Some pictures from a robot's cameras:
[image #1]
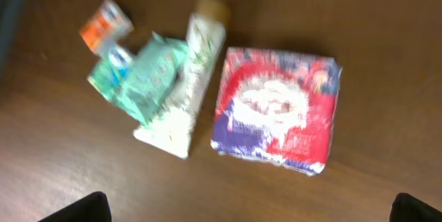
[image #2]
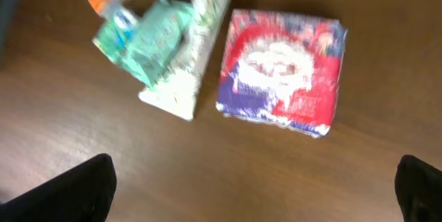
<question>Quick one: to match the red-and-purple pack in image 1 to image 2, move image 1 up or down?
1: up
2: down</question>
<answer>1: up</answer>
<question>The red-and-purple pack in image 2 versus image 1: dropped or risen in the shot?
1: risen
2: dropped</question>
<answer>1: risen</answer>
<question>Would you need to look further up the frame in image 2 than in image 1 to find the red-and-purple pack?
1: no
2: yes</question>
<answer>2: yes</answer>
